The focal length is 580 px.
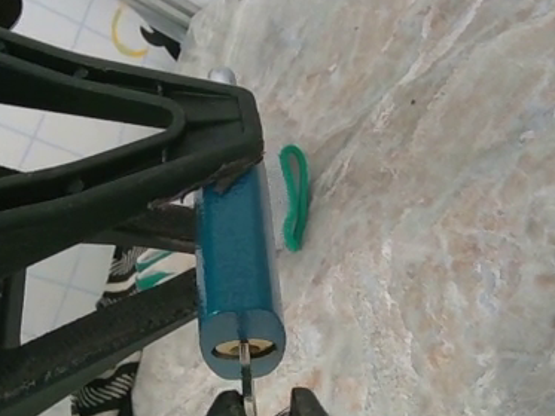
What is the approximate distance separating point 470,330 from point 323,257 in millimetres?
114

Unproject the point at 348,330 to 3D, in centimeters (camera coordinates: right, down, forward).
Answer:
(3.6, 6.3, 29.8)

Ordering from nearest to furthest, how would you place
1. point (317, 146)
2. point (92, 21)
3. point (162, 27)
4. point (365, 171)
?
point (365, 171), point (317, 146), point (92, 21), point (162, 27)

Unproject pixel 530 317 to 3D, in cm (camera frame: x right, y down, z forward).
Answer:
(9.5, 4.1, 22.1)

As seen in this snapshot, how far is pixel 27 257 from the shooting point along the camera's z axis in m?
0.087

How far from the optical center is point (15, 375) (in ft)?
0.388

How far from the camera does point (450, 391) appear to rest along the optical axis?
0.237 metres

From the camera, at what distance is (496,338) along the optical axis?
230 mm

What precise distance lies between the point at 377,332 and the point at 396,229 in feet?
0.173

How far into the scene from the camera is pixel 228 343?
99 mm

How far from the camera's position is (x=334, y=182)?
1.178 feet

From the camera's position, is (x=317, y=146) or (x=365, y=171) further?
(x=317, y=146)

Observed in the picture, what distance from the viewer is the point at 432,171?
293 millimetres

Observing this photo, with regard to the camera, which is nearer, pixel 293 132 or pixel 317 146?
pixel 317 146

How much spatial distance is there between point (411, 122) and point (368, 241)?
69 mm

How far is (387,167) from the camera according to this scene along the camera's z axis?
32.2cm

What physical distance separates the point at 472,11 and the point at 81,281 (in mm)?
547

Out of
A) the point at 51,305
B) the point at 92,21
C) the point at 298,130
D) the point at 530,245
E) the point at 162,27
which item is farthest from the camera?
the point at 162,27

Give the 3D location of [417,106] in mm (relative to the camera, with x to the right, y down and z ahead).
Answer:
(76, -56, 321)

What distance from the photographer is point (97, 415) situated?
1.525 feet

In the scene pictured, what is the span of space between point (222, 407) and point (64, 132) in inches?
26.88

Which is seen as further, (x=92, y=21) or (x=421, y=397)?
(x=92, y=21)

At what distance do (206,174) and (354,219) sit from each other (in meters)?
0.240
